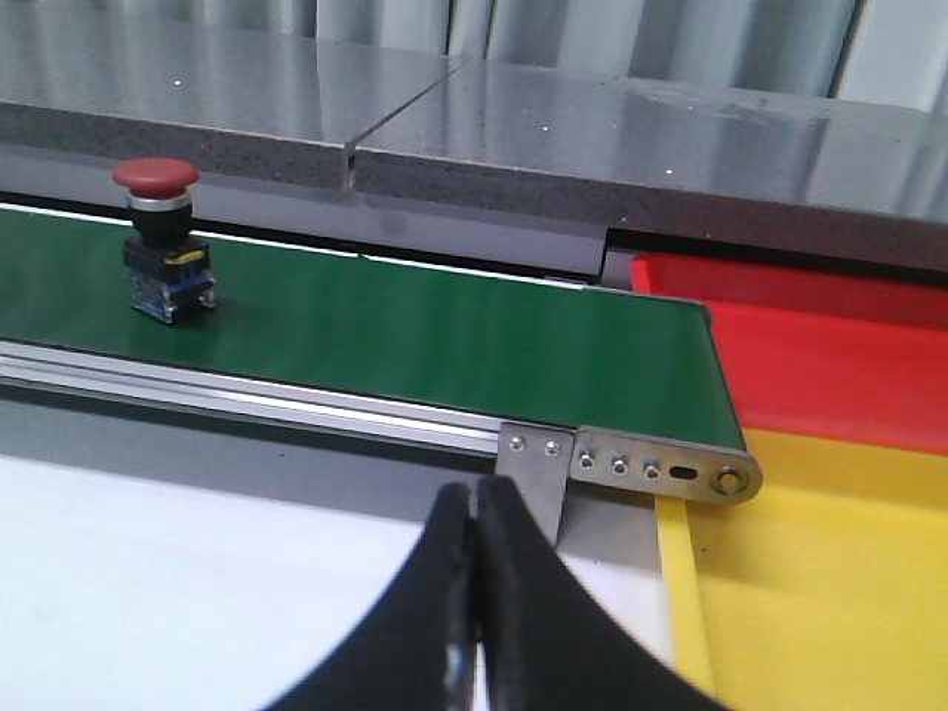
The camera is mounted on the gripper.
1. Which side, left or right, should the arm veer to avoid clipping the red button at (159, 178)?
Right
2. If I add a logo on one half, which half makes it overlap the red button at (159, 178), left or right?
Left
